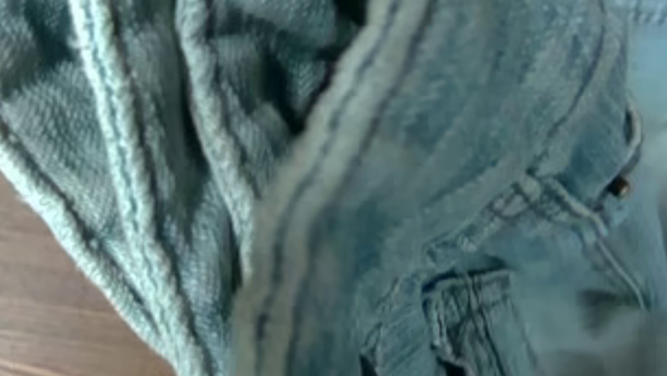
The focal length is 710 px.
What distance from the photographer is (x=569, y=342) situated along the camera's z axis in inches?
11.96

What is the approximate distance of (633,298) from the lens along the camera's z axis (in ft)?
0.993

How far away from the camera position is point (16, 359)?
277 millimetres

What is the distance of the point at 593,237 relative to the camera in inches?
11.27

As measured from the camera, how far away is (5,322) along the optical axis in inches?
10.75

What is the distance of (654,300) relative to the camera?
0.999ft
